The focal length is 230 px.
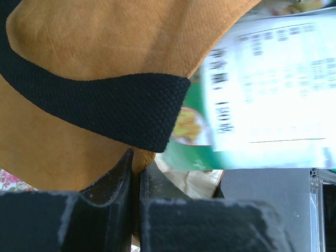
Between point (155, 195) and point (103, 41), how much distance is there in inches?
3.68

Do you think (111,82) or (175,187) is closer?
(175,187)

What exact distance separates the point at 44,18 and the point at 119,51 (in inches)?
2.29

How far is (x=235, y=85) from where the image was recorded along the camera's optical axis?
0.413 ft

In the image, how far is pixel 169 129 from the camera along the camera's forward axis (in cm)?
10.7

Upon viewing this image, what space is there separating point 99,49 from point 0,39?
0.076 meters

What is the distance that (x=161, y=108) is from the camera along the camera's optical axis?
0.106 metres

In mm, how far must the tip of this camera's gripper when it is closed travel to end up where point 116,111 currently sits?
46

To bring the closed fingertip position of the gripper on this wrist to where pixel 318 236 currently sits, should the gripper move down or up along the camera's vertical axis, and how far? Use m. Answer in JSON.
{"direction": "down", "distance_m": 0.318}

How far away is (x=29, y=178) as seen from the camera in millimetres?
168

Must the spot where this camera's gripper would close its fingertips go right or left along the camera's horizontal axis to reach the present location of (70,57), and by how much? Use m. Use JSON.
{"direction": "left", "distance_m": 0.039}

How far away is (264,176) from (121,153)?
56.6 cm

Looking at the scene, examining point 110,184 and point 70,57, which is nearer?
point 110,184

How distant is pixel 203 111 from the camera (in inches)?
5.22

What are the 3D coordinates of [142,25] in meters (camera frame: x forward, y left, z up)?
(0.121, 0.014, 0.054)

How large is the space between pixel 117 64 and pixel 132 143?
0.047 m

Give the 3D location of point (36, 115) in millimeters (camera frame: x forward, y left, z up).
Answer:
(159, 97, 8)

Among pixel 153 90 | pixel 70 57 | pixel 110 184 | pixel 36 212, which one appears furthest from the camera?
pixel 70 57

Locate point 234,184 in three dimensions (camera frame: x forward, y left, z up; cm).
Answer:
(55.0, -15.7, -13.9)

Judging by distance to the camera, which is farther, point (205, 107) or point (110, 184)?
point (205, 107)

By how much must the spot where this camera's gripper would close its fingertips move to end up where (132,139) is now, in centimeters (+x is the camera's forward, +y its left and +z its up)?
(-4.1, -0.2, 1.2)

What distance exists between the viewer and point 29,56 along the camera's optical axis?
137mm

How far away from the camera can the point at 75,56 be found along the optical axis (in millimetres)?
130

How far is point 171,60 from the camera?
4.35 inches

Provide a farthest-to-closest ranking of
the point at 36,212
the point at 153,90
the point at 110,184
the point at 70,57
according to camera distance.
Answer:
1. the point at 70,57
2. the point at 153,90
3. the point at 110,184
4. the point at 36,212

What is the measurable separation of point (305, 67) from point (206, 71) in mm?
48

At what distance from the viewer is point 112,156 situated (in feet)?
0.485
